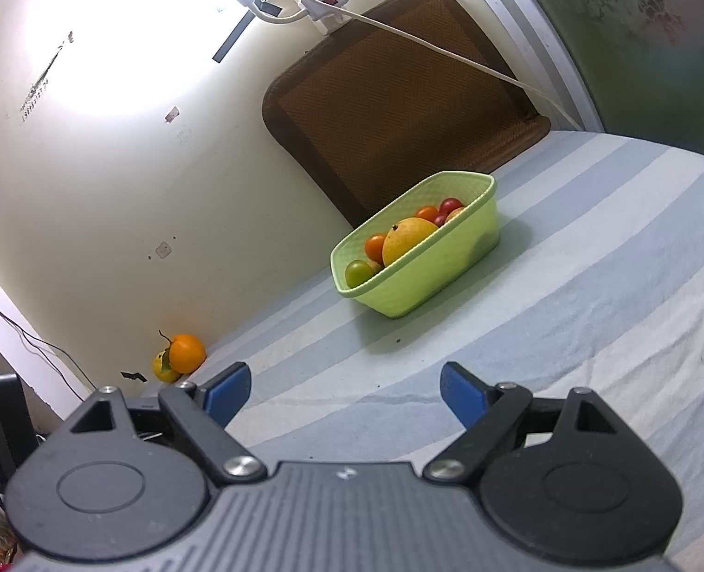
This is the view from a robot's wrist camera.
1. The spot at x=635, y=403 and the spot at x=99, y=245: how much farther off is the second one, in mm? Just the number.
476
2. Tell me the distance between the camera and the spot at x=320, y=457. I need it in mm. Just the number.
274
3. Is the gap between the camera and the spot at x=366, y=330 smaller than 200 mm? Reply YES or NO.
NO
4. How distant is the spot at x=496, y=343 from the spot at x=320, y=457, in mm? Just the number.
175
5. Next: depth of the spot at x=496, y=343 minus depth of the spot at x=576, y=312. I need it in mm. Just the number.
36
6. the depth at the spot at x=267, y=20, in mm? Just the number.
397
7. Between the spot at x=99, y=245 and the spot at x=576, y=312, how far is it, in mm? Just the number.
830
